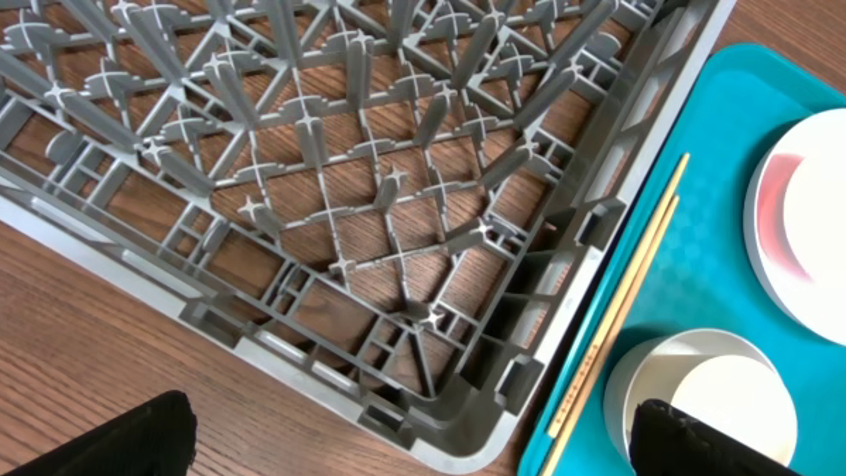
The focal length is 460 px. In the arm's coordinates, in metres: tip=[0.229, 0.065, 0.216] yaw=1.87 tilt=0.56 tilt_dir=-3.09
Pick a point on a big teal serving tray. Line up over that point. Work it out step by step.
Big teal serving tray: pixel (754, 96)
Where the gripper would land: (364, 332)
Gap right in the image ≈ 0.315 m
Gap up in the image ≈ 0.189 m
Image right, in the arm's axes = (cos(yaw), sin(yaw)) = (cos(1.87), sin(1.87)) = (-0.295, 0.956)
Image up, in the arm's axes = (-sin(yaw), cos(yaw)) = (-0.956, -0.295)
Move = gap right × image right + gap up × image up = 0.315 × (-0.295, 0.956) + 0.189 × (-0.956, -0.295) = (-0.274, 0.245) m
Goal = tip + move = (0.229, 0.065) + (-0.274, 0.245) = (-0.045, 0.310) m
Distance to move = √((-0.274)² + 0.245²) = 0.368 m
Lined up before moving (within 0.02 m)? 0.368 ≥ 0.02, so no
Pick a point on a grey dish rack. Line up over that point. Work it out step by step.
Grey dish rack: pixel (447, 417)
Where the gripper would land: (364, 332)
Gap right in the image ≈ 0.048 m
Gap up in the image ≈ -0.046 m
Image right, in the arm's axes = (cos(yaw), sin(yaw)) = (cos(1.87), sin(1.87)) = (-0.295, 0.956)
Image up, in the arm's axes = (-sin(yaw), cos(yaw)) = (-0.956, -0.295)
Move = gap right × image right + gap up × image up = 0.048 × (-0.295, 0.956) + (-0.046) × (-0.956, -0.295) = (0.030, 0.059) m
Goal = tip + move = (0.229, 0.065) + (0.030, 0.059) = (0.259, 0.124) m
Distance to move = √(0.030² + 0.059²) = 0.066 m
Lined up before moving (within 0.02 m)? 0.066 ≥ 0.02, so no
